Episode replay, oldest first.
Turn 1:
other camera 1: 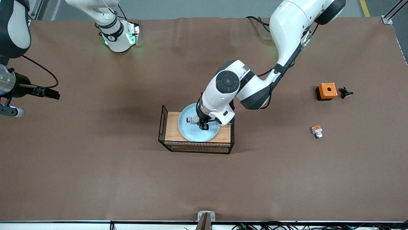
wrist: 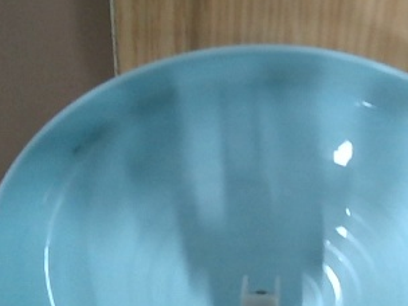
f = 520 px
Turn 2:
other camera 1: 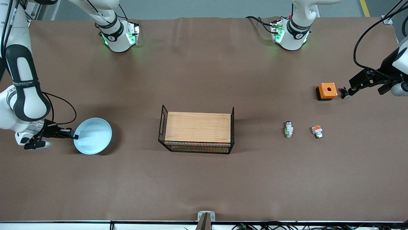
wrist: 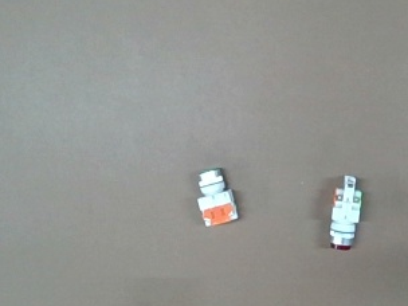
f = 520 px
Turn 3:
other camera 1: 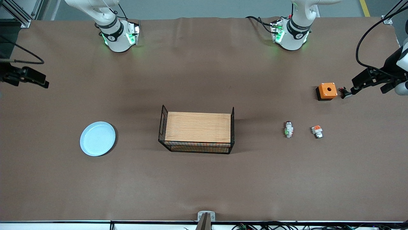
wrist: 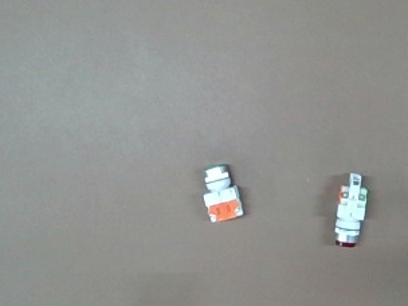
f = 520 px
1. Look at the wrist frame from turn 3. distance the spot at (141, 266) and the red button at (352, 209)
That's roughly 26 centimeters.
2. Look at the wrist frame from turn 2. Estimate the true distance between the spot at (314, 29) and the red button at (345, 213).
Close to 21 centimeters.
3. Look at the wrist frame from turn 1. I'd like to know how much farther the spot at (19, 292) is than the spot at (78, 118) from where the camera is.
Close to 3 centimeters.
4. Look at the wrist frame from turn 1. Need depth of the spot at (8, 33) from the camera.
Maybe 33 centimeters.
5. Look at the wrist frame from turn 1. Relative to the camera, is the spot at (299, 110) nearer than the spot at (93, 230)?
Yes.
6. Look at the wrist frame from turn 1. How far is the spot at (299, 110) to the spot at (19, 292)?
That's roughly 11 centimeters.
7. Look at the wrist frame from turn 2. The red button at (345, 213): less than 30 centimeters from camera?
No.
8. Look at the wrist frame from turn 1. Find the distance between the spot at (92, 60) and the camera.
Roughly 32 centimeters from the viewpoint.
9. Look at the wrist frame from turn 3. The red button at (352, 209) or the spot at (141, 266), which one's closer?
The red button at (352, 209), I think.
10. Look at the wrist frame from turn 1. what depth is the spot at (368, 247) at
I'd estimate 17 centimeters.
